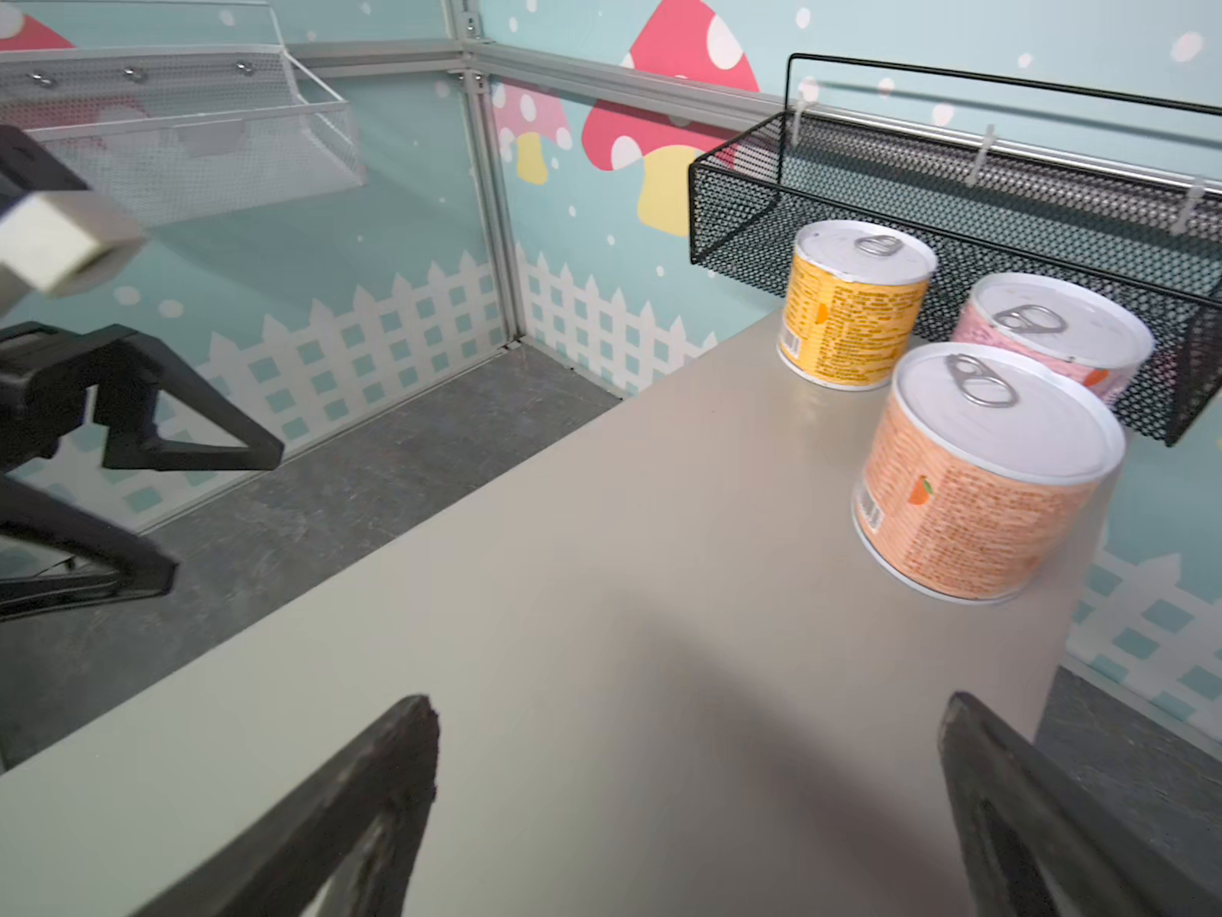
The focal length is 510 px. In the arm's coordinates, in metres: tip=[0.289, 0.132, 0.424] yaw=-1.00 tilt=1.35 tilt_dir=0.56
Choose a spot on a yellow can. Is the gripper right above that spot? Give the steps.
Yellow can: pixel (860, 265)
Spot straight below the gripper: (661, 847)
Error right in the picture ~ 0.091 m
Error up in the picture ~ 0.214 m
Picture right, in the arm's axes = (cos(yaw), sin(yaw)) = (cos(-1.00), sin(-1.00)) = (0.540, -0.841)
Picture up, in the arm's axes = (-sin(yaw), cos(yaw)) = (0.841, 0.540)
Move = error right * picture right + error up * picture up = 0.091 * (0.540, -0.841) + 0.214 * (0.841, 0.540) = (0.229, 0.039) m
New position = tip + move = (0.289, 0.132) + (0.229, 0.039) = (0.518, 0.171) m
Distance to move = sqrt(0.229**2 + 0.039**2) = 0.232 m
Lined up (within 0.02 m)? 0.232 >= 0.02, so no
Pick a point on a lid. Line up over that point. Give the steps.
Lid: pixel (992, 406)
Spot straight below the gripper: (661, 847)
Error right in the picture ~ 0.111 m
Error up in the picture ~ 0.107 m
Picture right, in the arm's axes = (cos(yaw), sin(yaw)) = (cos(-1.00), sin(-1.00)) = (0.540, -0.841)
Picture up, in the arm's axes = (-sin(yaw), cos(yaw)) = (0.841, 0.540)
Move = error right * picture right + error up * picture up = 0.111 * (0.540, -0.841) + 0.107 * (0.841, 0.540) = (0.150, -0.036) m
New position = tip + move = (0.289, 0.132) + (0.150, -0.036) = (0.439, 0.096) m
Distance to move = sqrt(0.150**2 + (-0.036)**2) = 0.154 m
Lined up to begin with (within 0.02 m)? 0.154 >= 0.02, so no
